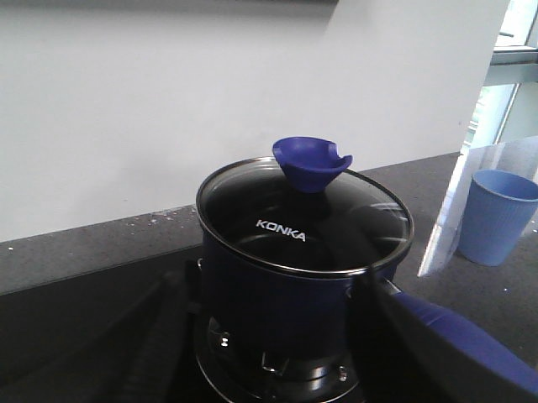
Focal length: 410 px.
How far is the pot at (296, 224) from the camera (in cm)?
30.7
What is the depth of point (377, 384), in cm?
8.4
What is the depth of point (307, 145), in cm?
32.5
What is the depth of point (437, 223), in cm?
59.6
